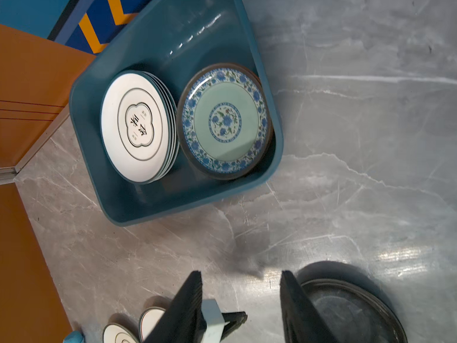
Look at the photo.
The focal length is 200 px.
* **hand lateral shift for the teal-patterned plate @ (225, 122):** 1.8 centimeters to the left.
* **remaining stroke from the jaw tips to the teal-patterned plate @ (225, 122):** 22.8 centimeters.
